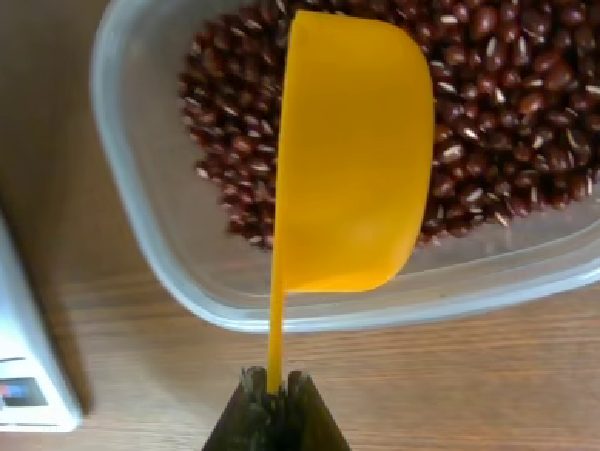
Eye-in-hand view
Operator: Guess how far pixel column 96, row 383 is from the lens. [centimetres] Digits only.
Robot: 33.4
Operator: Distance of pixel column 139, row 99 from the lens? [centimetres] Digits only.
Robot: 16.8
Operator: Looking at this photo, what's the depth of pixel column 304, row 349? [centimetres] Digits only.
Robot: 24.4
